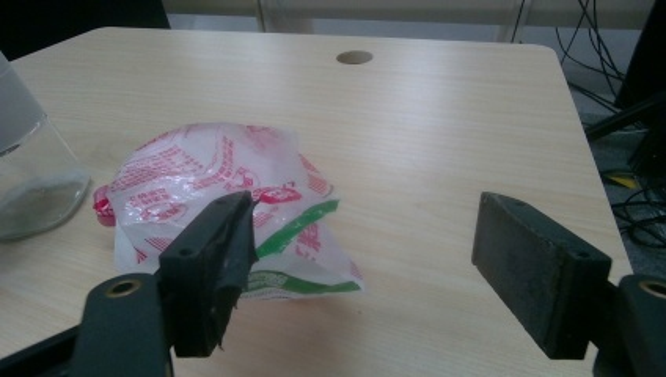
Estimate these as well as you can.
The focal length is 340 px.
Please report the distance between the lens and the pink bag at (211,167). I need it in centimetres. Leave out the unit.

18.9

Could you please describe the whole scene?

A crumpled white plastic bag with pink-red and green printing lies on a light wood-coloured table, with a clear container partly visible at the left edge. Two black gripper jaws reach in from the bottom of the photo. Dark cables and other black items can be seen beyond the table on the right.

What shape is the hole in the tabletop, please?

The hole in the tabletop is round.

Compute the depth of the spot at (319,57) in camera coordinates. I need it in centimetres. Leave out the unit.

47.4

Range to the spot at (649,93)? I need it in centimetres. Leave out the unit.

107.0

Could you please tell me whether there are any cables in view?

Yes, there are dark cables at the right side of the photo.

